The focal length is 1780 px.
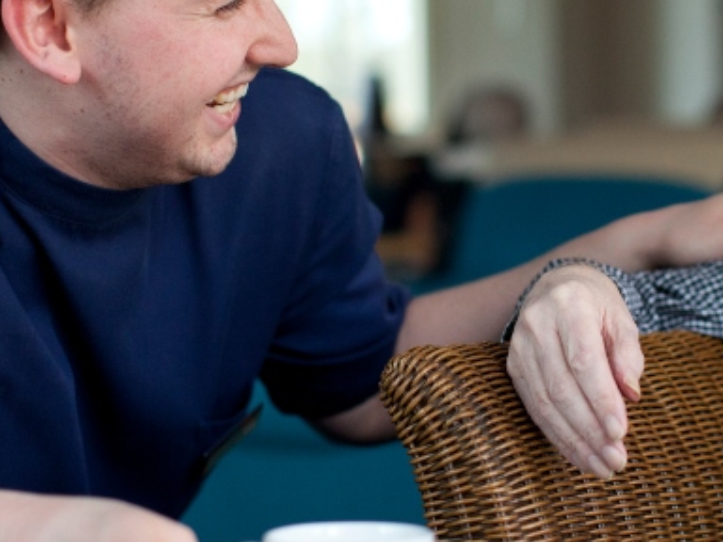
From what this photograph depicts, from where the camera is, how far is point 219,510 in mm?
2517

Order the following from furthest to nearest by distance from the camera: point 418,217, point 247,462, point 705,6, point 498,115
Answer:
point 705,6 → point 498,115 → point 418,217 → point 247,462

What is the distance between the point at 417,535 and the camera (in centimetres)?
88

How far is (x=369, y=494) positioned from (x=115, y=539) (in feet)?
5.31

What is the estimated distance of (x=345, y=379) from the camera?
161 cm

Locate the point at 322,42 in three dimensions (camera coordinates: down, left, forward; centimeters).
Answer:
(-102, 17, 793)

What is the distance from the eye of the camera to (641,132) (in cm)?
460

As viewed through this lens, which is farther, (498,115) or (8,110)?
(498,115)

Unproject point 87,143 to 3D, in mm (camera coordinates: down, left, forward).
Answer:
(-93, 201, 1328)

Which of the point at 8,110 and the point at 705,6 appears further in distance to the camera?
the point at 705,6

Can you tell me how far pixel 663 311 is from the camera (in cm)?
151

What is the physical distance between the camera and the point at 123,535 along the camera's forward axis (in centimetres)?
84

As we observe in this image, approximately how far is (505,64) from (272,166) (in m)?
7.53

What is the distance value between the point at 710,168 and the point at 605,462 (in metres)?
2.67

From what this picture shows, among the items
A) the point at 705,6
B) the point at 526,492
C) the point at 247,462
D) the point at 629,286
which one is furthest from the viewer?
the point at 705,6

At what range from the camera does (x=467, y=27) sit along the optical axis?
8.81 m

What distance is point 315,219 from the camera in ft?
5.08

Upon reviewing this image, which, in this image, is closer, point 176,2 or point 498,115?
point 176,2

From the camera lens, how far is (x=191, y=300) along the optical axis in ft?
4.73

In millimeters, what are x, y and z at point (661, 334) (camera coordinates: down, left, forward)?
(51, -244, 1435)

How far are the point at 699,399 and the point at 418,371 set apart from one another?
257mm

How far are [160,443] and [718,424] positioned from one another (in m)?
0.45

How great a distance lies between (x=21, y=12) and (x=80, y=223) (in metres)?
0.16
